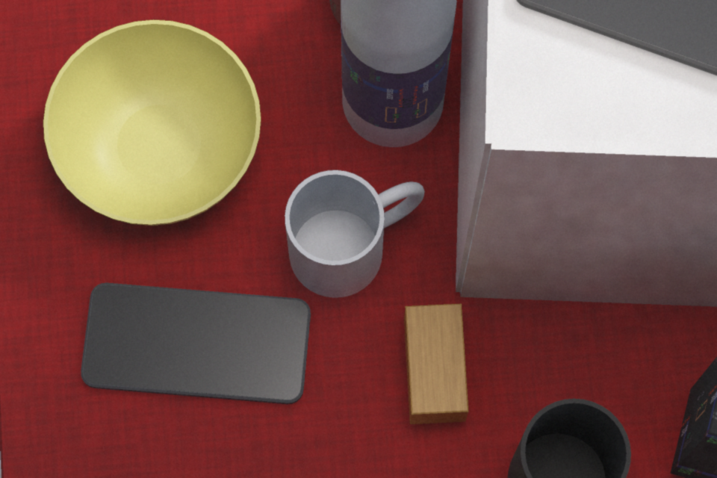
1. Tell me how far into the scene the bowl at (151, 122) sits, measured from the camera. (Unit: m) Leave out the unit.
1.4
2. Tell me how far into the scene the spot at pixel (98, 331) sits, measured from the camera. (Unit: m) Leave out the unit.
1.4
3. Tell me how far into the scene the mug at (341, 229) sits, measured from the camera. (Unit: m) Leave out the unit.
1.4
4. Tell me how far into the scene the phone at (196, 343) sits, measured from the camera. (Unit: m) Leave out the unit.
1.4
5. Tell me how far into the scene the block at (435, 364) sits, measured from the camera. (Unit: m) Leave out the unit.
1.3
6. Tell me how far into the scene the spot at pixel (482, 196) sits, measured from the camera. (Unit: m) Leave out the unit.
1.2
7. How far away does the spot at pixel (447, 402) sit from the point where this was shot, in m? Leave out the unit.
1.3
